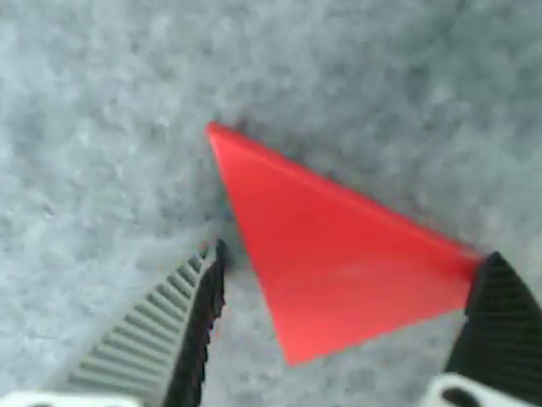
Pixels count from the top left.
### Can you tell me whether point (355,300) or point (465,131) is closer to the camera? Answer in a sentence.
Point (465,131) is nearer.

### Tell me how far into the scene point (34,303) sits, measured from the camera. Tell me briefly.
Depth: 4.8 inches.

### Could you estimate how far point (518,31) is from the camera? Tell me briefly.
3.4 inches from the camera.

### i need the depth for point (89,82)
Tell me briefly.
3.5 inches or so.

